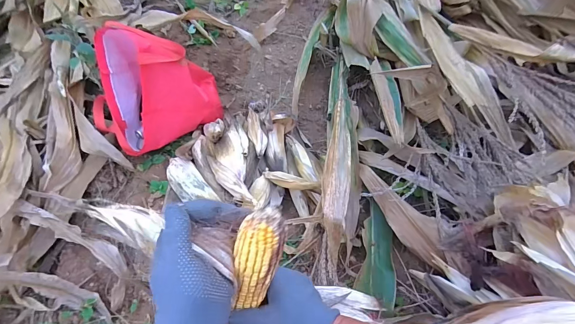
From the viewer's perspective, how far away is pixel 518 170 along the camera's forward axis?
67.5 centimetres

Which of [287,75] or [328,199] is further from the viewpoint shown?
[287,75]

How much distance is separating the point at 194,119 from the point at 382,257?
2.090 feet

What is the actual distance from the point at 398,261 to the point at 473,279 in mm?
172

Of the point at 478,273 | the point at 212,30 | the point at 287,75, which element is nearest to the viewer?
the point at 478,273

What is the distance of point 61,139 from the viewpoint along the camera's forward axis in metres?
0.808

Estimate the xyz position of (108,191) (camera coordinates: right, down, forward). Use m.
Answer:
(-0.499, 0.081, 0.834)

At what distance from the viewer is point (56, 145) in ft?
2.653

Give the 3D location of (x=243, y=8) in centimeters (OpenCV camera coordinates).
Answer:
(-21.4, -74.0, 144.4)

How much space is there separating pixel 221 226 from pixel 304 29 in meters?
1.092

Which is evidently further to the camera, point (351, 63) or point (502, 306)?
point (351, 63)

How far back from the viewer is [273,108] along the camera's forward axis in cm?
105.4

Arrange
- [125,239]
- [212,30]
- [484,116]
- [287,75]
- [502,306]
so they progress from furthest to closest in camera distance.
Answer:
[212,30] > [287,75] > [484,116] > [502,306] > [125,239]

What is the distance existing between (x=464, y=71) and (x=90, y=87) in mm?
1185

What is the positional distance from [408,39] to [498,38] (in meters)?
0.220

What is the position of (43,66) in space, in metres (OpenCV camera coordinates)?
(-0.848, -0.330, 1.038)

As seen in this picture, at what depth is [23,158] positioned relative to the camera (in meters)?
0.831

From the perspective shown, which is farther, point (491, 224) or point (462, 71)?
point (462, 71)

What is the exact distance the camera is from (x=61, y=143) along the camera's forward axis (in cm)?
80.5

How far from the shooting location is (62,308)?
0.670 meters

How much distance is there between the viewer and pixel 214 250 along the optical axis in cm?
29.2

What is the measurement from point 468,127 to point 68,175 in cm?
100.1

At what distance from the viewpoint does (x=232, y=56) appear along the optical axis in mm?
1247
